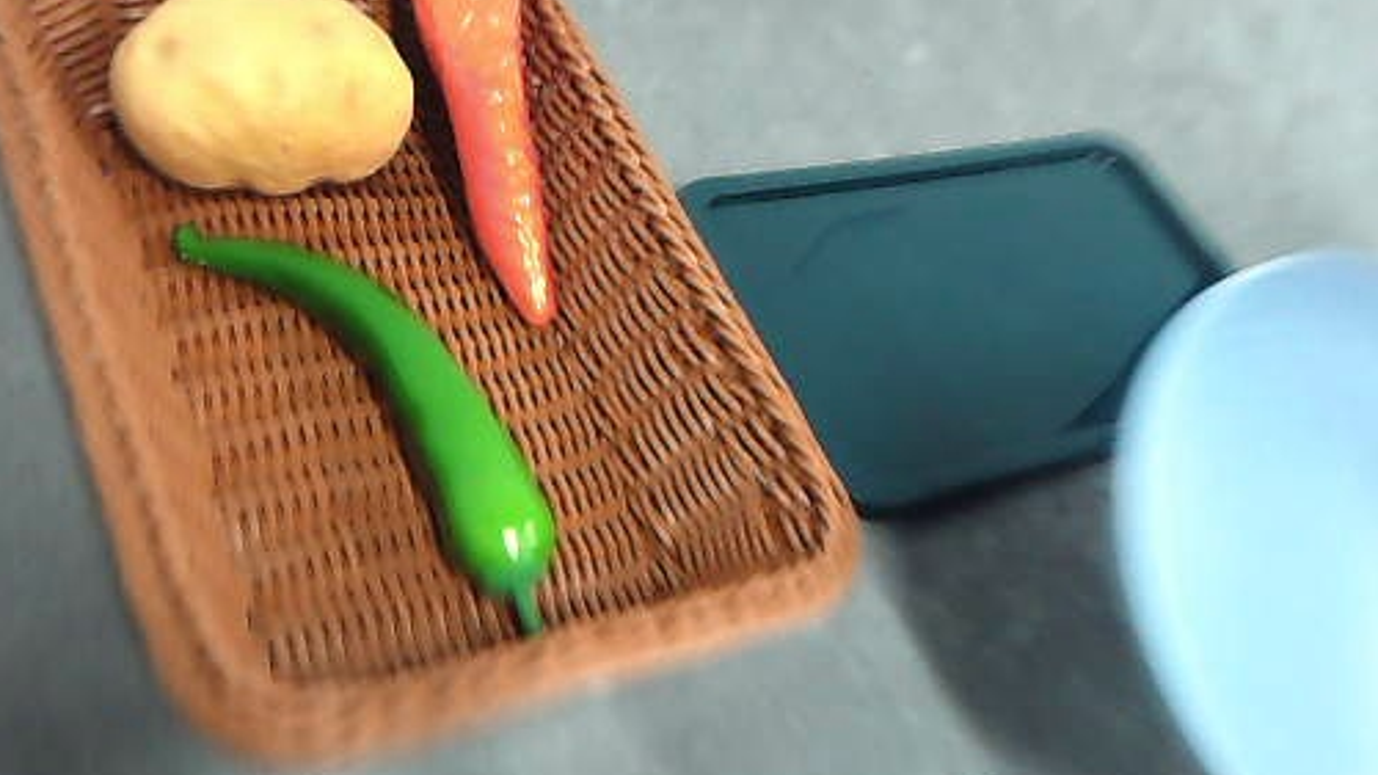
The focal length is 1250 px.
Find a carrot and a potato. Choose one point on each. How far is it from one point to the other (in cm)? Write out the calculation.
Carrot: pixel (486, 92), depth ≈ 41.9 cm
Potato: pixel (260, 86), depth ≈ 38.3 cm
Offset in the image plane ≈ 6.5 cm
Depth offset = 41.9 − 38.3 = 3.6 cm
Total distance = √(offset in the image plane² + depth offset²) = √(6.5² + 3.6²) = 7.4 cm
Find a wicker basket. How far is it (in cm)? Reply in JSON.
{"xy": [188, 544], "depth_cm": 30.4}
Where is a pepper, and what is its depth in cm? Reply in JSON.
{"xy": [398, 395], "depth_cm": 37.3}
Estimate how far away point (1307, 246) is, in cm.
62.5
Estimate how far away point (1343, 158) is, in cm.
68.1
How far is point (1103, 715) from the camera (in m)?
0.433
